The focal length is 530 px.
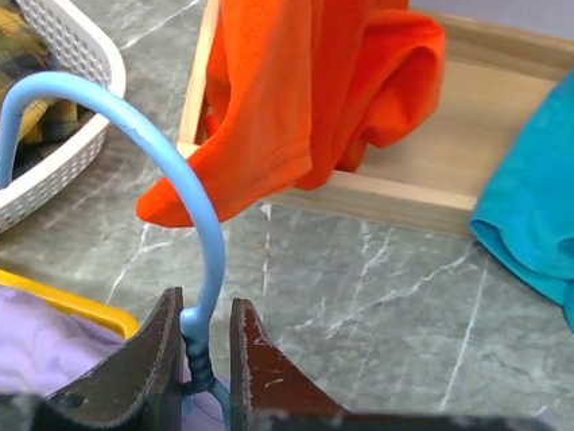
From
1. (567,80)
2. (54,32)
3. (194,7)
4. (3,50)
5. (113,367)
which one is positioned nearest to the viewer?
(113,367)

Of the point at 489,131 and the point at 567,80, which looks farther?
the point at 489,131

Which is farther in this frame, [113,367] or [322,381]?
[322,381]

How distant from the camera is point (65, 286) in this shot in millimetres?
419

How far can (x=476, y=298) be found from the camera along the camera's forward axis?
500 mm

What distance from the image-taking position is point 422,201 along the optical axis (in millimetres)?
472

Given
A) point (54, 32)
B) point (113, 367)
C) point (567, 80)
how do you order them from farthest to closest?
point (567, 80)
point (54, 32)
point (113, 367)

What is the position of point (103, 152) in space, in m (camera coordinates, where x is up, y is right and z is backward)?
(0.058, -0.171, -0.480)

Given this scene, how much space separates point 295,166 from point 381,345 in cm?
26.6

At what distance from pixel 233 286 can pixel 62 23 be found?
0.271 meters

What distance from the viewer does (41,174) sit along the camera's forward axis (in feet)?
1.195

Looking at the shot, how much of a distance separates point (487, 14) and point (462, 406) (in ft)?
1.522

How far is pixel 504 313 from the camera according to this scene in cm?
50.0

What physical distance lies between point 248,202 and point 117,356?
11.0 centimetres

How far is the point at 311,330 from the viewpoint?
17.73 inches

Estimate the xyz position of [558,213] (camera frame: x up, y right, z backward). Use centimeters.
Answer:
(0.1, 24.1, -49.1)

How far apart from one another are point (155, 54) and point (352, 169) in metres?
0.238

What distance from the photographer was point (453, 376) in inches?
18.15

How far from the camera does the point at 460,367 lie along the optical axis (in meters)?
0.466

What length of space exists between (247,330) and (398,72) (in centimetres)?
33.0

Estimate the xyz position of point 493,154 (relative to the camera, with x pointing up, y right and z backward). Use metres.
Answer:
(0.063, 0.214, -0.574)

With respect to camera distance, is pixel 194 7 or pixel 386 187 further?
pixel 194 7

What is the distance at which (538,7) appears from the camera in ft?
2.139
